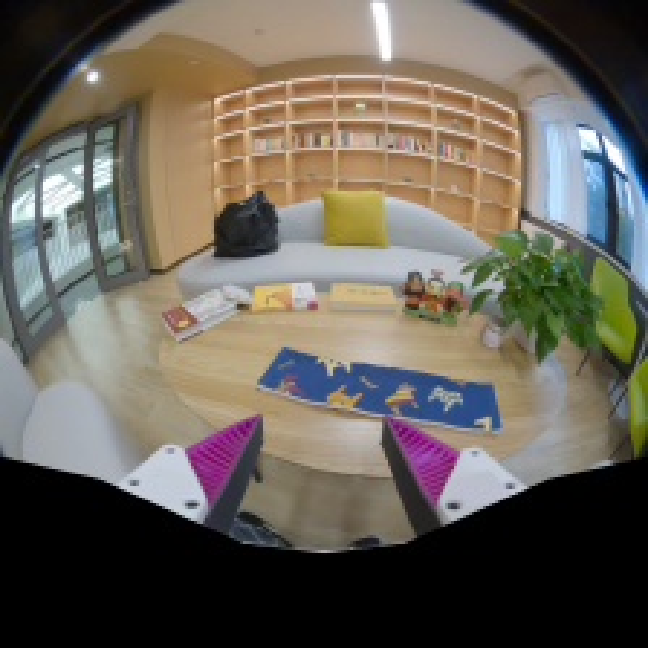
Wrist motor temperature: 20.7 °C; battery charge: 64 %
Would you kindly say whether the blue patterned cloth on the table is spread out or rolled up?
It is spread out flat on the table.
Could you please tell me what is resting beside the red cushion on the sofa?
The cushion on the sofa is actually yellow, and a black bag is resting beside it.
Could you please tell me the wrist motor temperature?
The wrist motor temperature is 20.7 °C.
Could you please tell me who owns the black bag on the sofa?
Sorry, the photo can't show that.
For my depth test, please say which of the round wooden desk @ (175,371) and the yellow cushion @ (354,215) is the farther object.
the yellow cushion
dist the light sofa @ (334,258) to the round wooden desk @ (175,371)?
approximately 1.0 m
